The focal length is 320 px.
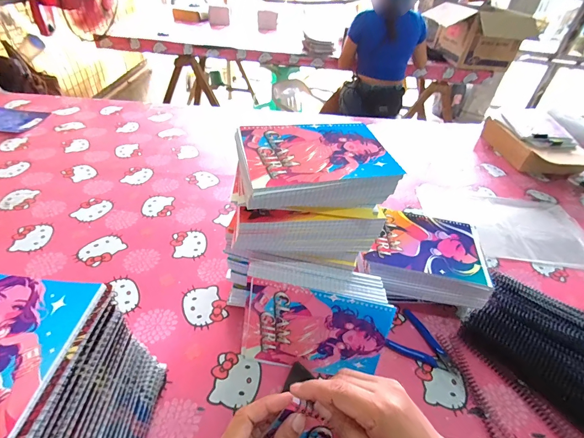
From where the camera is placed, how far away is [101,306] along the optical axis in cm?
30.3

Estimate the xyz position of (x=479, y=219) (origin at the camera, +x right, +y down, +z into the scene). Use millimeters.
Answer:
(494, 2, 836)

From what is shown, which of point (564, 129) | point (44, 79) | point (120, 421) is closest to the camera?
point (120, 421)

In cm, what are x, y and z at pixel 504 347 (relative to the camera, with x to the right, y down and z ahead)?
(34.4, 20.8, 51.5)

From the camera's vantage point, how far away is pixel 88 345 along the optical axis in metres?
0.294

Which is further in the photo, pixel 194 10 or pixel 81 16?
pixel 194 10

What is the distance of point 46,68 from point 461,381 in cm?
221.0

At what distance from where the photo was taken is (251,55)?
1.969m

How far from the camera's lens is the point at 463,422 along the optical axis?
45.6 cm

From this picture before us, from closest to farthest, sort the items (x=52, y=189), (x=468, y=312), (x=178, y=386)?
(x=178, y=386), (x=468, y=312), (x=52, y=189)

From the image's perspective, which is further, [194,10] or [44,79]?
[194,10]

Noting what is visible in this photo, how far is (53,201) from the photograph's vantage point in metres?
0.745

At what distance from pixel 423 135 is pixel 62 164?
4.455 feet

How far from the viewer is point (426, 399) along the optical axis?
478 mm

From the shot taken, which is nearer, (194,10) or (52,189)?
(52,189)

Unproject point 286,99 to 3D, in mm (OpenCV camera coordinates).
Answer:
(-45, -925, 2448)

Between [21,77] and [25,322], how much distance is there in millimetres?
1564

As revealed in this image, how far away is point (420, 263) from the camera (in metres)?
0.529

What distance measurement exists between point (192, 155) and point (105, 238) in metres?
0.378

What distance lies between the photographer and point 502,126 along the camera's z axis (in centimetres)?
109.5

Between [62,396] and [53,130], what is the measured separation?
101.4cm

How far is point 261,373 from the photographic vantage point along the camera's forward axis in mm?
489

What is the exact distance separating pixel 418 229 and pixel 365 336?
239 mm
